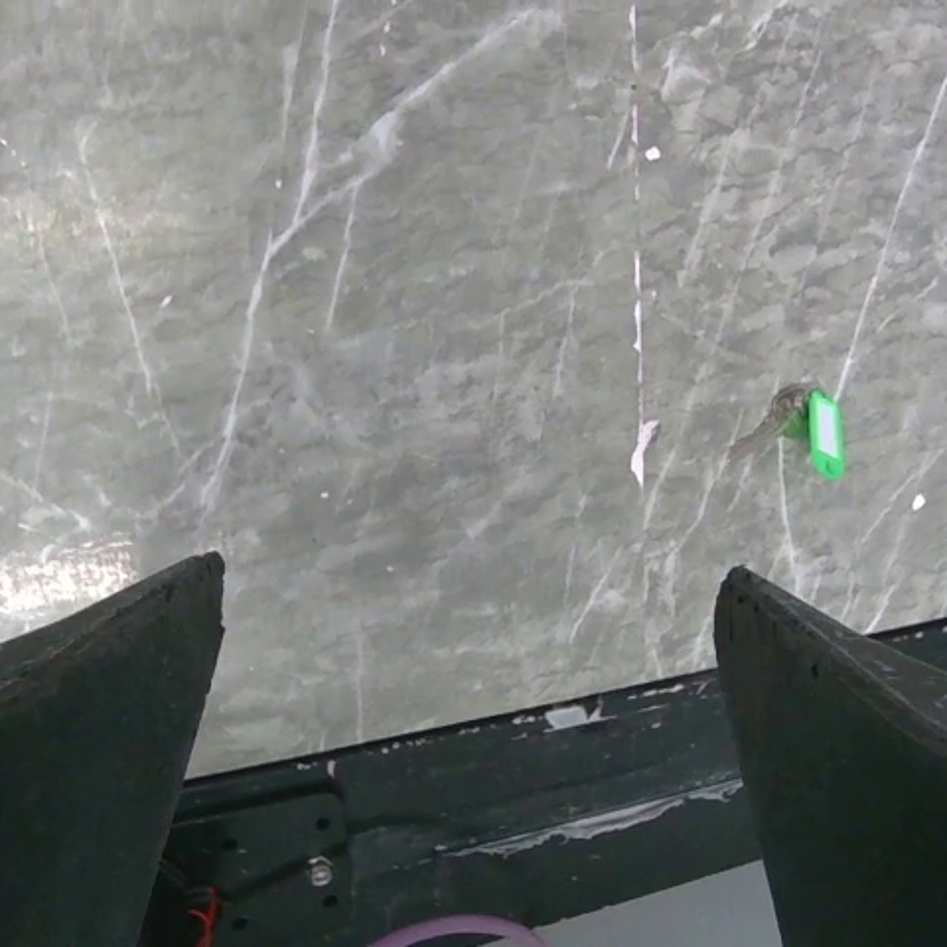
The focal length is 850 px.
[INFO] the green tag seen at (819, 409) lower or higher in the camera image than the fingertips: Higher.
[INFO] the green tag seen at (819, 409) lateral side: Right.
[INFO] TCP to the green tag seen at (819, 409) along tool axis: 21.7cm.
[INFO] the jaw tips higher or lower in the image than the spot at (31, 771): Higher.
